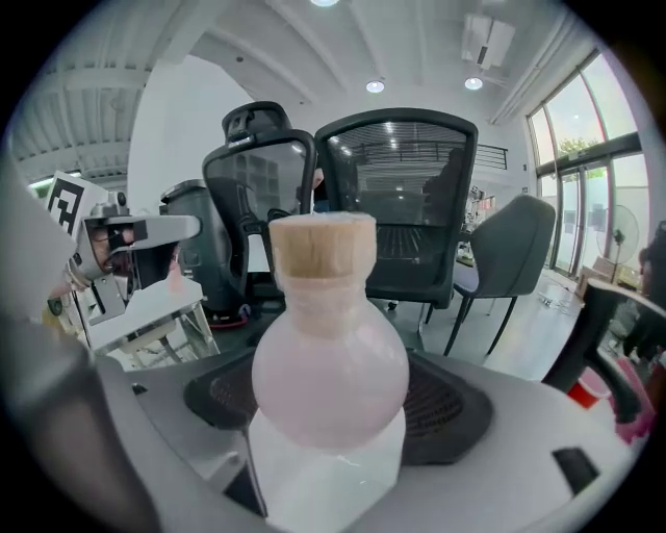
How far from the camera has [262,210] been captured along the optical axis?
0.610 metres

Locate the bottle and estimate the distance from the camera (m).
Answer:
[328, 354], 0.057 m

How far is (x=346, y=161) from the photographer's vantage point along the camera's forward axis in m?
0.438

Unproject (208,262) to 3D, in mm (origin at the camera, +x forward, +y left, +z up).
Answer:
(818, 786, 36)

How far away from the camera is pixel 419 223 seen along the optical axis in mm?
485

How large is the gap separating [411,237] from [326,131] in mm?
444

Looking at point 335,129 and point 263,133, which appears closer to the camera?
point 335,129

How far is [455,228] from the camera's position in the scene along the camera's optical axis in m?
0.452

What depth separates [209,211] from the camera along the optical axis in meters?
0.767

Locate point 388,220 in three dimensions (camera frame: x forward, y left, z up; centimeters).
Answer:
(51.6, -18.8, 16.9)

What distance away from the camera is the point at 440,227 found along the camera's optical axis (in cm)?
47.0

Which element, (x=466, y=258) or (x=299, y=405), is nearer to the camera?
(x=299, y=405)

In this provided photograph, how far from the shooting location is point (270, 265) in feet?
2.036

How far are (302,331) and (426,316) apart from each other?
1.251 metres

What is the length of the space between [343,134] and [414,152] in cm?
21.1

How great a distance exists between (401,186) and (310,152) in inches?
13.07

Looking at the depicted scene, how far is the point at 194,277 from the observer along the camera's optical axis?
806 millimetres

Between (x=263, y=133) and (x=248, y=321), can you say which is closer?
(x=263, y=133)
